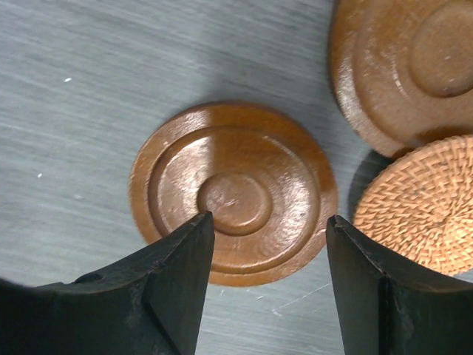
how much to nudge the hand left or right for the woven disc at pixel column 450, row 203
A: left by 0.09 metres B: right by 0.09 metres
Answer: B
How far apart are the jaw tips and the wooden coaster at pixel column 456, row 66?
A: 0.08 metres B: 0.11 metres
Answer: B
Is the woven disc at pixel column 450, row 203 beyond where the jaws end up after a 0.035 metres advance along their pointing direction?
A: No B: Yes
Answer: A
